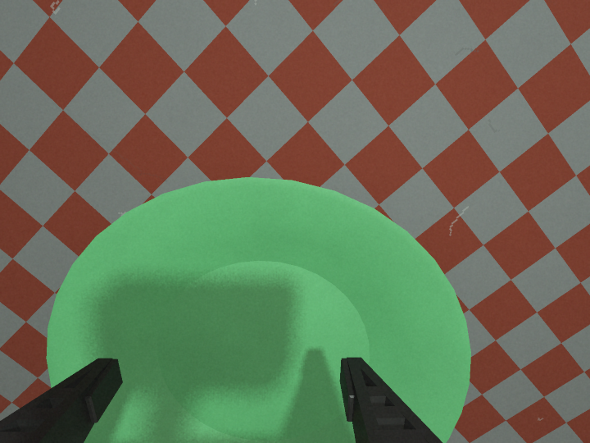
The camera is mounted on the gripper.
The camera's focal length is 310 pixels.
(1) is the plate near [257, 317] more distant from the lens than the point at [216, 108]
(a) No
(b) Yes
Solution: b
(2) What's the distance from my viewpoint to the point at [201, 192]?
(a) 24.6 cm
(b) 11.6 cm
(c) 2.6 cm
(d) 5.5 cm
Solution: b
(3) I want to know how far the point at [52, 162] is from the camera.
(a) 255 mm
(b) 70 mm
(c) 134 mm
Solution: c
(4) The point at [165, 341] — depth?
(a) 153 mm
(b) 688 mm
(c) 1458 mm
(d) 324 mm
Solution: a
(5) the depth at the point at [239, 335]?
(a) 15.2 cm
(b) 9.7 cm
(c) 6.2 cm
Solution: a
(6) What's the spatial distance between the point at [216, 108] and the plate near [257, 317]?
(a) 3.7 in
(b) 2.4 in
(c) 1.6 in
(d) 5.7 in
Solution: a
